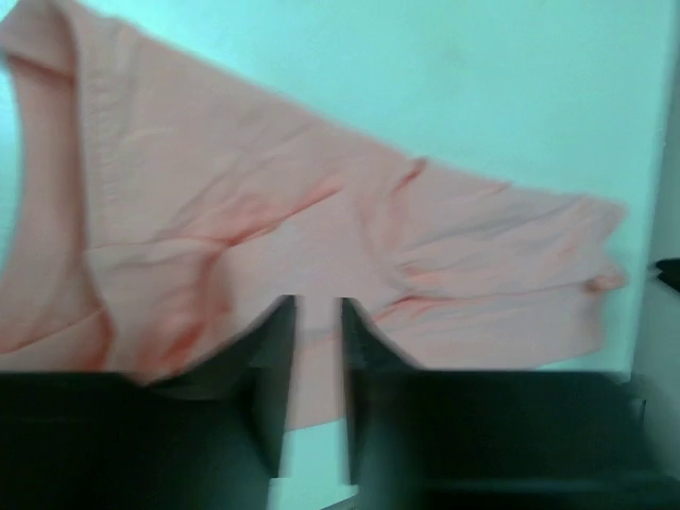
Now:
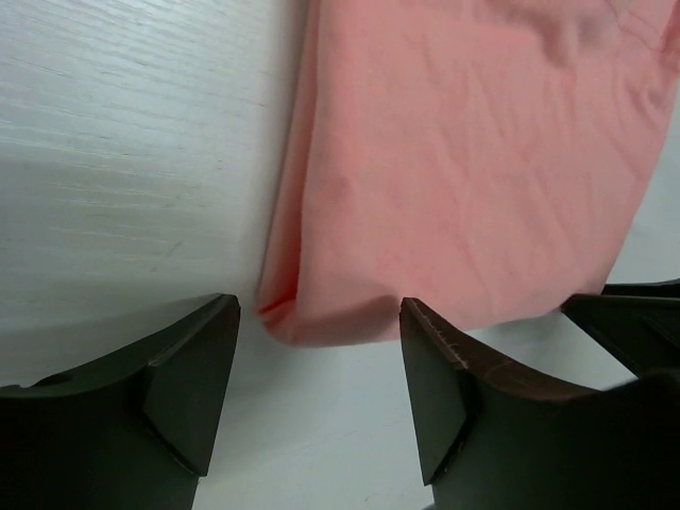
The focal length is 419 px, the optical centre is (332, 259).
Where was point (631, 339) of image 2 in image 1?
moved
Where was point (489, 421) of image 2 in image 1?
on the gripper
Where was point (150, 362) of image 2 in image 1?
on the gripper
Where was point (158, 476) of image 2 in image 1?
on the gripper
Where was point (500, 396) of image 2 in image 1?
on the gripper
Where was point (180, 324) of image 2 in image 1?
on the gripper
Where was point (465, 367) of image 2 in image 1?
on the gripper
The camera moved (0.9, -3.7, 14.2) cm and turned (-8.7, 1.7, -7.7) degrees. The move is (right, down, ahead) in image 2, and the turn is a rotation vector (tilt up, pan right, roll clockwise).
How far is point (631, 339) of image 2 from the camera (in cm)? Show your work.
Match in image 1: it moved, so can't triangulate
Estimated depth: about 22.5 cm
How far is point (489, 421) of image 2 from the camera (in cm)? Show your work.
Match in image 1: it moves with the camera, so can't triangulate
Estimated depth: about 6.5 cm
